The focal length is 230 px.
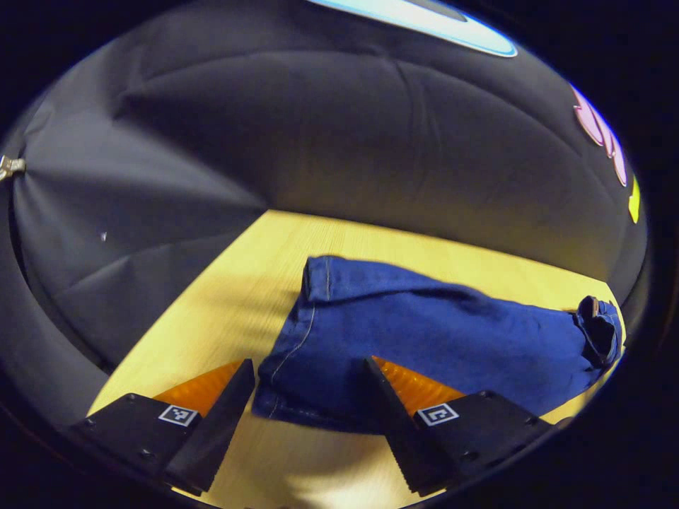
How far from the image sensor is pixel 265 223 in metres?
0.35

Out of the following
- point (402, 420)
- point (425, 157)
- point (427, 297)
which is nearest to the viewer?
point (402, 420)

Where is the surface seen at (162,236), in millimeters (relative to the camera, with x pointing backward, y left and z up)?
(-323, 323, 40)

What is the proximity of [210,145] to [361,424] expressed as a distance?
0.40 metres

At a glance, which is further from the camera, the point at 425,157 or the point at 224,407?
the point at 425,157

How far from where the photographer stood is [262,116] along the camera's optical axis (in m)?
0.22

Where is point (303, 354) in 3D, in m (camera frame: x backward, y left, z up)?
(-0.149, 0.025, -0.083)

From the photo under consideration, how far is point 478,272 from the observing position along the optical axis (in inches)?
12.02

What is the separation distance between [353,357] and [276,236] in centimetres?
23.6

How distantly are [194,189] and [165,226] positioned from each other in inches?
3.95

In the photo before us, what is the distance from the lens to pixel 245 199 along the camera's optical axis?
34.5cm

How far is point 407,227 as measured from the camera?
368 millimetres

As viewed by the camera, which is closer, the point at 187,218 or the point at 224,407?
the point at 224,407

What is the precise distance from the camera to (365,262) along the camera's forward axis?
0.582 ft

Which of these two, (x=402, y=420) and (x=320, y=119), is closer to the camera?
(x=402, y=420)

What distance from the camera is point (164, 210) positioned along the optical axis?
0.29 m

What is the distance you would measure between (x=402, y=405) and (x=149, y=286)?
42.9cm

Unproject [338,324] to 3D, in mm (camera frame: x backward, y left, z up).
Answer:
(-170, 0, -63)

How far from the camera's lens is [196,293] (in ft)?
0.67

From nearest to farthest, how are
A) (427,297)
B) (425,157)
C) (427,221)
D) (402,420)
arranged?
1. (402,420)
2. (427,297)
3. (425,157)
4. (427,221)

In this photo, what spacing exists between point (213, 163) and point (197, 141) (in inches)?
1.97

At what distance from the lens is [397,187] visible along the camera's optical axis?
0.979 ft

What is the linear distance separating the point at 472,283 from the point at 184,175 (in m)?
0.47
